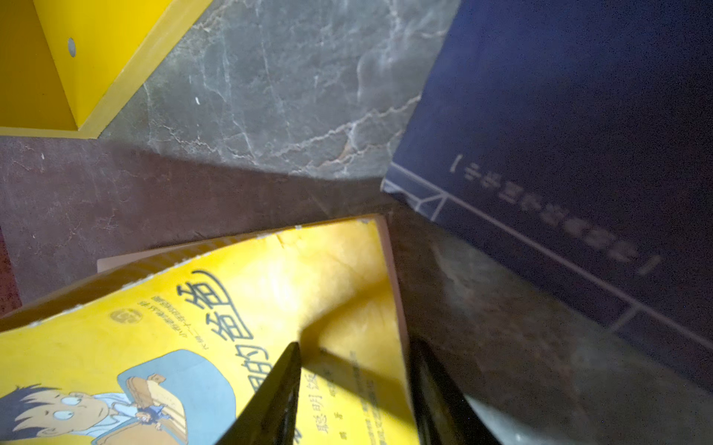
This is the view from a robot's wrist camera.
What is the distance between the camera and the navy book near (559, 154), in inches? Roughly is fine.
about 2 inches

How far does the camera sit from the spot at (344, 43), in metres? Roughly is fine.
about 0.09 metres

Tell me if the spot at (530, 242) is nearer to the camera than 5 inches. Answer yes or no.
yes

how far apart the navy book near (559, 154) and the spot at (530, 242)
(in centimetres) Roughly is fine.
about 2 centimetres

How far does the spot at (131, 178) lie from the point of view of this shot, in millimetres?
about 171 millimetres

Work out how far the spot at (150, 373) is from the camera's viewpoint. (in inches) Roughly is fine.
about 6 inches

